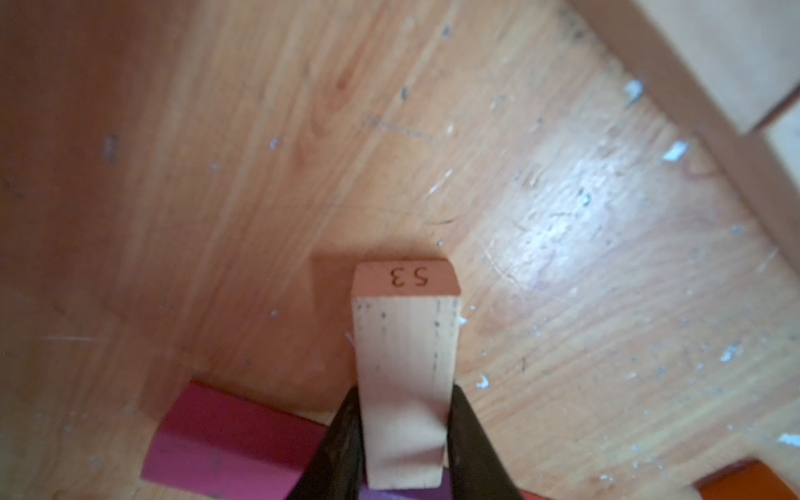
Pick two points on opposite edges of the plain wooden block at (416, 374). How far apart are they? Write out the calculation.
Actual size ≈ 2.5 cm
Edges: (357, 376), (453, 373)
Apparent size = √((453 - 357)² + (376 - 373)²) = 96 px
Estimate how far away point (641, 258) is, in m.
0.076
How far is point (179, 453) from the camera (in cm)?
8.1
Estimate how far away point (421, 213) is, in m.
0.068
